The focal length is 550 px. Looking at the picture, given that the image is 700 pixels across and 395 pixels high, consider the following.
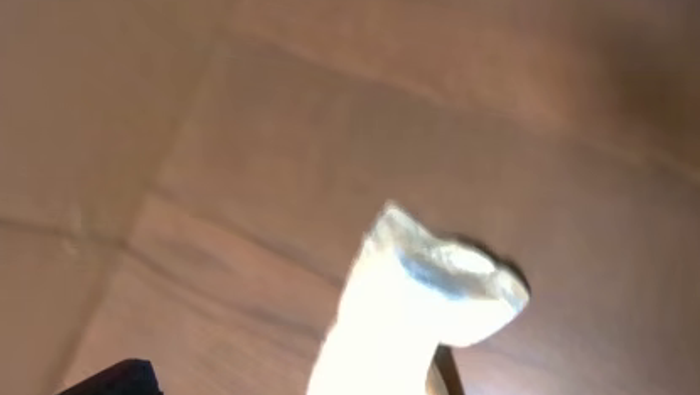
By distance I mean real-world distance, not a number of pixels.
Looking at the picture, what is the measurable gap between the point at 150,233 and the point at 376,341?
0.279 metres

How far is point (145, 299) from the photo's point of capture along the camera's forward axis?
0.576 metres

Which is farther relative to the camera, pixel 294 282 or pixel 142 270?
pixel 142 270

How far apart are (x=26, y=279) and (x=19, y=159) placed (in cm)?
11.5

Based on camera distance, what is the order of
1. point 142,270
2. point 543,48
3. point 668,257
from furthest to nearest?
point 142,270, point 543,48, point 668,257

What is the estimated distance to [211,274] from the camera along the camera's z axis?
0.555m

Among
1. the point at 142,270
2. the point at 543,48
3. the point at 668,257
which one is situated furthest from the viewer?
the point at 142,270

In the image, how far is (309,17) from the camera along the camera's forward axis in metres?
0.574

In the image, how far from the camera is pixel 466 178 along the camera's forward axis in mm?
481

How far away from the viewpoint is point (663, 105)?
1.420ft

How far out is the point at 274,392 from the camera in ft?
1.663

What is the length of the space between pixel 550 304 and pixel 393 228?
148 mm

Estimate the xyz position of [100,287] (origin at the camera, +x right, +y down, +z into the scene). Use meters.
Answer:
(-0.255, 0.093, 0.593)

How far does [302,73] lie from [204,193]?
0.516 ft

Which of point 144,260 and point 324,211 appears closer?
point 324,211

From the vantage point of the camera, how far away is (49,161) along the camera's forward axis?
0.510m

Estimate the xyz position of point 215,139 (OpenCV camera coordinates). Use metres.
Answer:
(-0.137, -0.060, 0.585)

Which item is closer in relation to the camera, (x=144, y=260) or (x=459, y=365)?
(x=459, y=365)

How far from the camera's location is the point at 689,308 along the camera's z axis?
0.398m

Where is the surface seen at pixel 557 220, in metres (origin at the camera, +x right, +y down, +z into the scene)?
(0.175, 0.019, 0.446)

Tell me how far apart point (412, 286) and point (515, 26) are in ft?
0.847

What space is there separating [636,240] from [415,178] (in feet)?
0.640

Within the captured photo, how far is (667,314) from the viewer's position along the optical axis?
403 mm
